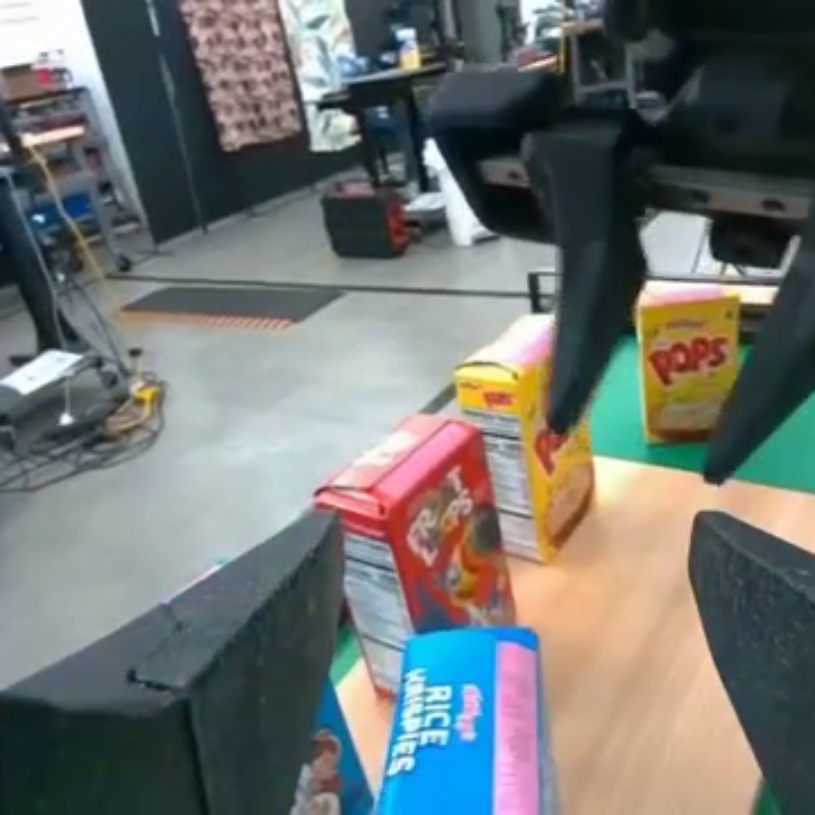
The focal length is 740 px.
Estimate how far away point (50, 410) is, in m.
3.247
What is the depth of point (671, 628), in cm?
36.9
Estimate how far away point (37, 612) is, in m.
2.014
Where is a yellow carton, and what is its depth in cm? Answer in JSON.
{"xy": [539, 460], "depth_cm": 40.2}
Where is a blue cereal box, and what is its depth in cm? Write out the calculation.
Location: (469, 750)
Endpoints: (395, 721), (544, 721)
Span in pixels = 544 - 395 = 149 px
Physical span ~ 4.0 cm
Distance from the camera = focal length * physical span / span in pixels = 740 * 4.0 / 149 = 19.9 cm
